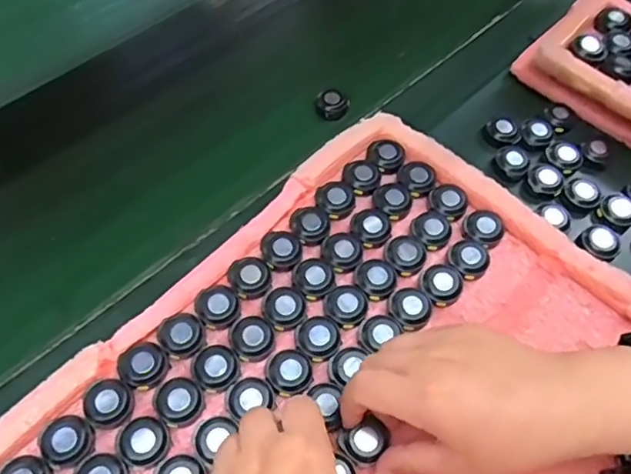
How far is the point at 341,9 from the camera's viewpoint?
61.9 cm

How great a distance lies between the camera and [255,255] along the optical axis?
410 mm

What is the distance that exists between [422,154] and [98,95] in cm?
33.5

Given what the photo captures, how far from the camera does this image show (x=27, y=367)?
394mm

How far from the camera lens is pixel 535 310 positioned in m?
0.409

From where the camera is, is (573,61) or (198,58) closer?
(573,61)

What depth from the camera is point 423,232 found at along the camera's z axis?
1.391ft

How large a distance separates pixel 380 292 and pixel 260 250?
9.2cm

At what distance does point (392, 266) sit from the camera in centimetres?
40.7

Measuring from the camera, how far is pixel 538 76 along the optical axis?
0.517 metres

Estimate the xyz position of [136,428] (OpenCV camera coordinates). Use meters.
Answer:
(-0.109, 0.117, 0.346)

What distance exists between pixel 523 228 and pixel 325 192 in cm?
15.4

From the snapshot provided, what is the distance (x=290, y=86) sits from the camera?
1.942 feet

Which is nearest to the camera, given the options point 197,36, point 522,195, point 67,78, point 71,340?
point 71,340

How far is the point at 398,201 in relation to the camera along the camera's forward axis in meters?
0.437

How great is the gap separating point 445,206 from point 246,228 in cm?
15.3

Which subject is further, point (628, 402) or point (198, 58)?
point (198, 58)

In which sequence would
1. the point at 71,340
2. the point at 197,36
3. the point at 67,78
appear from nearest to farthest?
1. the point at 71,340
2. the point at 67,78
3. the point at 197,36

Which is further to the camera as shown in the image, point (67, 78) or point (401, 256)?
point (67, 78)

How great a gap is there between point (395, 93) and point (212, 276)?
26.6cm

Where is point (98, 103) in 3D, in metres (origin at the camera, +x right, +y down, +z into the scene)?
(-0.219, -0.135, 0.571)

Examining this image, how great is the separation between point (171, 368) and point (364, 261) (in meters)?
0.155

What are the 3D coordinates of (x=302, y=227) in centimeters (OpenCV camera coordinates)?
(-0.9, -0.7, 42.2)
